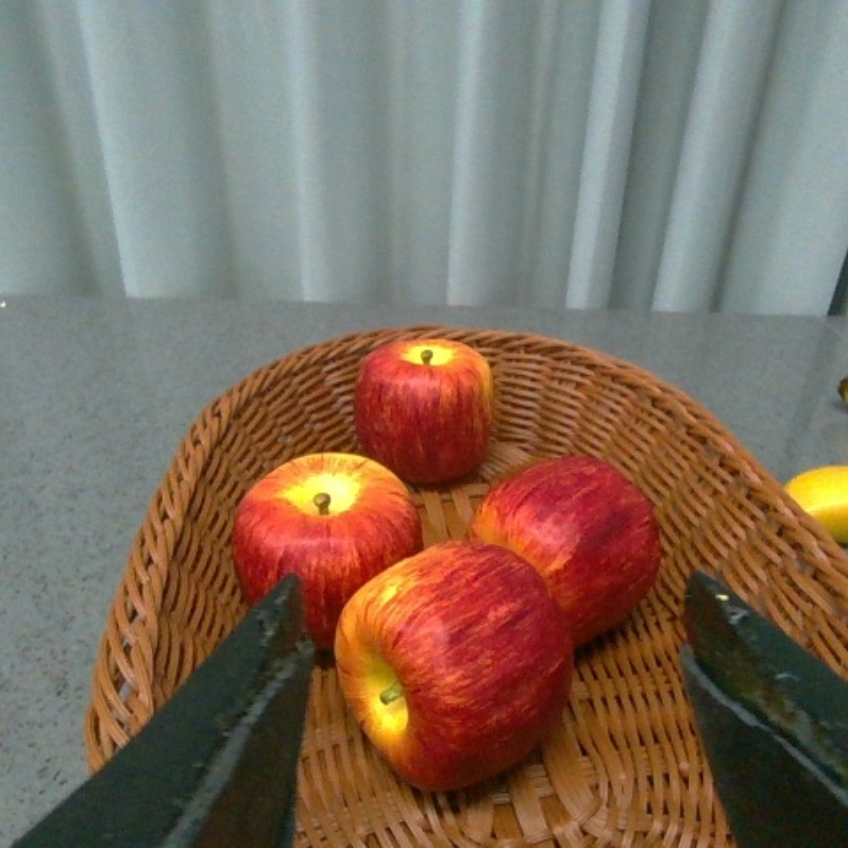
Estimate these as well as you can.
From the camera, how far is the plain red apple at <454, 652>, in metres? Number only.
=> 0.192
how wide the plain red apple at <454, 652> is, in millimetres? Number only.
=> 69
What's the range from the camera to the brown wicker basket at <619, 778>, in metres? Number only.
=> 0.226
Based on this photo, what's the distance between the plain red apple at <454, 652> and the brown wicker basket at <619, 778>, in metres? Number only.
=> 0.082
